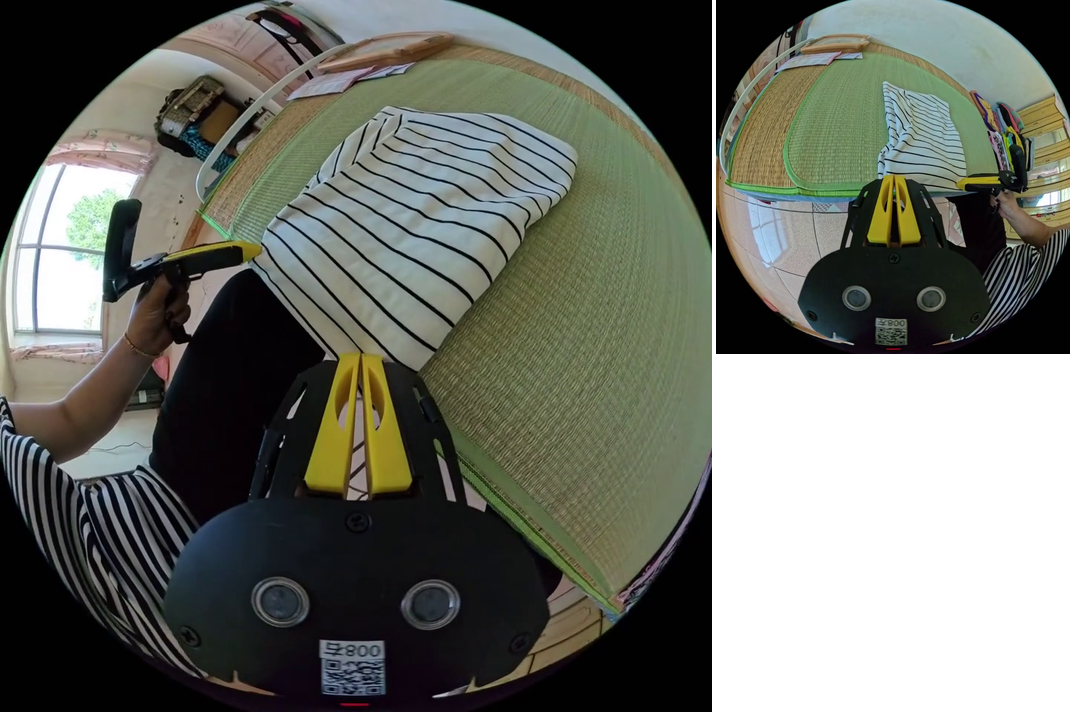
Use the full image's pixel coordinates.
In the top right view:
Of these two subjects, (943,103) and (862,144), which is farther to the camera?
(943,103)

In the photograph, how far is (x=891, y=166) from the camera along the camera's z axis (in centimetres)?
22.5

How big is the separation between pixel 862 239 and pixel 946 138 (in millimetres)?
400

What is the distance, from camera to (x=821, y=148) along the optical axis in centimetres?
19.4

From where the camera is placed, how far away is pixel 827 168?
0.195m

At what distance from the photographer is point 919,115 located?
0.308 meters

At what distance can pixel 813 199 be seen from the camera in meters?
0.193

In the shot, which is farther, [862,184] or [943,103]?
[943,103]

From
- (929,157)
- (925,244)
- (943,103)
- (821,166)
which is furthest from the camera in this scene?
(943,103)

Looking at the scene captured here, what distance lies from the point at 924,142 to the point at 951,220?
4.007 ft

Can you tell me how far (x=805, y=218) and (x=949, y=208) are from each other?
1.435 m

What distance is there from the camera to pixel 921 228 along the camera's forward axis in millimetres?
68

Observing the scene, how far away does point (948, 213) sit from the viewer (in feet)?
3.669

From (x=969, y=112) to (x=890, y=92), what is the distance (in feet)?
2.336

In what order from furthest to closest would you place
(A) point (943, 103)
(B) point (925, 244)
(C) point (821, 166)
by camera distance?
(A) point (943, 103), (C) point (821, 166), (B) point (925, 244)

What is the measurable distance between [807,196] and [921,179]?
0.863 ft

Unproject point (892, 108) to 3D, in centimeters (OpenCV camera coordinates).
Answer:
(-0.4, -20.8, 26.1)

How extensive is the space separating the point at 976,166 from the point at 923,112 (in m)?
0.383

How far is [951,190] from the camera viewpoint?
28.8cm

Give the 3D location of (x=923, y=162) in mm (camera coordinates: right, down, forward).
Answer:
(73, -47, 257)

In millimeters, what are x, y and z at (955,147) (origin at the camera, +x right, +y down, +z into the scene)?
(220, -118, 327)

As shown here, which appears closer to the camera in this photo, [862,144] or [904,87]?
[862,144]

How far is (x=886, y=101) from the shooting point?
0.851 feet
